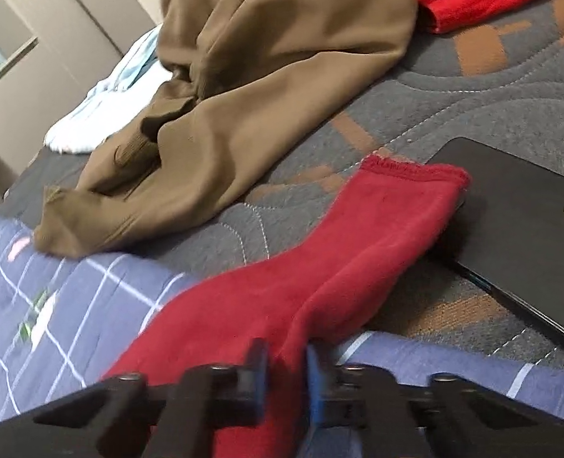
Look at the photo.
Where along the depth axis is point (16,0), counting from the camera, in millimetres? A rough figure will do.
About 1298mm
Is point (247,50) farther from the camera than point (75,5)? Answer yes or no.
No
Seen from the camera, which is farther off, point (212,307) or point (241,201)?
Point (241,201)
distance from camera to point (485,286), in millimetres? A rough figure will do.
About 136mm
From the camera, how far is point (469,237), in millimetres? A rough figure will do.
About 151mm
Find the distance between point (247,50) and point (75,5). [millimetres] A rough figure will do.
About 1668mm
